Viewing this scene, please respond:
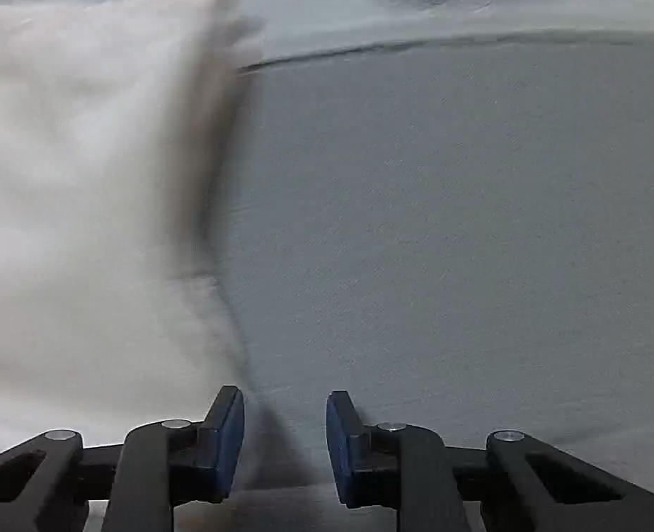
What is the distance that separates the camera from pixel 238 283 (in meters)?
0.217

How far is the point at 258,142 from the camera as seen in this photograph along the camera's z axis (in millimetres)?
245

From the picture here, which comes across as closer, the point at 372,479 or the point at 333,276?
the point at 372,479

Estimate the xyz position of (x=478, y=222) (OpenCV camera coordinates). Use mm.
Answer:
(64, -19, 220)

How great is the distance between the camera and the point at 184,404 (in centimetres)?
15.4

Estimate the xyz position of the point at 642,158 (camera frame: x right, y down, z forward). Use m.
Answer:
(0.157, -0.054, 0.227)

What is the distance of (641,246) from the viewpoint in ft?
0.686

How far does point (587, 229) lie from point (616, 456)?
3.83 inches

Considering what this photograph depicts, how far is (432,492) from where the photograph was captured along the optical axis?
0.074 meters

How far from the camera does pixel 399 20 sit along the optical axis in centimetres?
27.3

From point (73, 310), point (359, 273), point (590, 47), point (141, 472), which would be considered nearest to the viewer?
point (141, 472)

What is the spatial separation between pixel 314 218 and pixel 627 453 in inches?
6.41

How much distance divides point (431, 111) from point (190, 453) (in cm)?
20.2

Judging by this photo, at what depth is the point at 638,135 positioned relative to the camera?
0.762 ft

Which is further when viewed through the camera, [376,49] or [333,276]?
[376,49]

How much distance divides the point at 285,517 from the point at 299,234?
0.114m

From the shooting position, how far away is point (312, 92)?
0.255 metres

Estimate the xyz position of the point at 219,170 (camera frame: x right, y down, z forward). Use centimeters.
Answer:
(-4.9, -4.4, 24.0)

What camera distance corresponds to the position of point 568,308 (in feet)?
0.660

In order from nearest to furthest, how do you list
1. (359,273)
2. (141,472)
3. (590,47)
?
(141,472) → (359,273) → (590,47)

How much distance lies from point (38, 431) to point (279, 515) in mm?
91

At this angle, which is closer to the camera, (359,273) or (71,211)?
(71,211)

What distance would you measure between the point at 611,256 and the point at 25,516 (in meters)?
0.227
